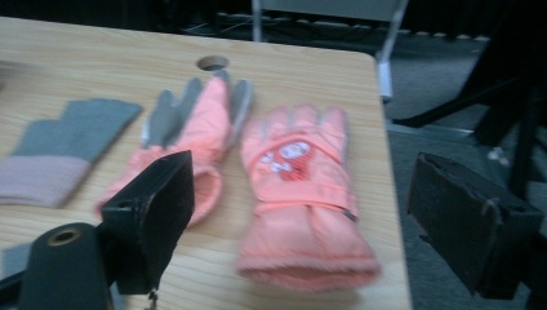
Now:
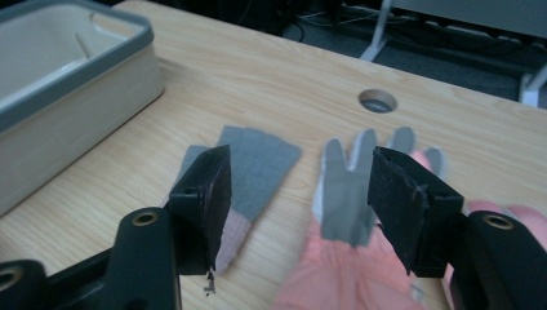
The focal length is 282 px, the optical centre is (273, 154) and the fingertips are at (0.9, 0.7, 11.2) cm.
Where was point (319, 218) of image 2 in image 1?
[143, 141]
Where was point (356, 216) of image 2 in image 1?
[169, 130]
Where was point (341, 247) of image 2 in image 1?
[153, 150]
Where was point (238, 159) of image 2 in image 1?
[80, 122]
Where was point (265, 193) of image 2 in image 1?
[103, 140]
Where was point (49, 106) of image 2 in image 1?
out of view
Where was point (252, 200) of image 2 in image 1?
[91, 147]
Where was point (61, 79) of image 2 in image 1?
out of view
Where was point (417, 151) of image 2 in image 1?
[230, 85]
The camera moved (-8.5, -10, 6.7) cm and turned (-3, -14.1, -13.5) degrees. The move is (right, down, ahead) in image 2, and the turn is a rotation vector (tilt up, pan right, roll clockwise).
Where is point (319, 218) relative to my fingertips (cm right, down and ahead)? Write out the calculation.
Match in image 1: (143, 141)
Lens distortion: small
With the camera's turn undone = (143, 141) rotated by (3, 14.1, 13.5) degrees = (227, 108)
Disparity in y = 108 - 218 = -110 px
Pixels from centre = 108 - 154 = -46 px
Depth = (focal length * move down - pixels from centre * move ahead) / disparity = (282 * (-10) - (-46) * 6.7) / (-110) = (-2820 - (-308.2)) / (-110) = -2511.8 / (-110) = 22.8 cm
Right of the camera = (x - centre x) * depth / focal length = (319 - 273) * 22.8 / 282 = 3.7 cm
Down from the camera = (y - centre y) * depth / focal length = (218 - 154) * 22.8 / 282 = 5.2 cm
Offset = (right, down, depth) - fingertips = (3.7, 5.2, 22.8) - (0.9, 0.7, 11.2) = (2.8, 4.5, 11.6) cm
If I closed now, would that point be between the fingertips? no
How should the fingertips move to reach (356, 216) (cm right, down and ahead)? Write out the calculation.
Match in image 1: (169, 130)
Lens distortion: small
With the camera's turn undone = (169, 130) rotated by (3, 14.1, 13.5) degrees = (251, 102)
Disparity in y = 102 - 216 = -114 px
Pixels from centre = 102 - 154 = -52 px
Depth = (focal length * move down - pixels from centre * move ahead) / disparity = (282 * (-10) - (-52) * 6.7) / (-114) = (-2820 - (-348.4)) / (-114) = -2471.6 / (-114) = 21.7 cm
Right of the camera = (x - centre x) * depth / focal length = (356 - 273) * 21.7 / 282 = 6.4 cm
Down from the camera = (y - centre y) * depth / focal length = (216 - 154) * 21.7 / 282 = 4.8 cm
Offset = (right, down, depth) - fingertips = (6.4, 4.8, 21.7) - (0.9, 0.7, 11.2) = (5.5, 4.1, 10.5) cm
If I closed now, would that point be between the fingertips? no
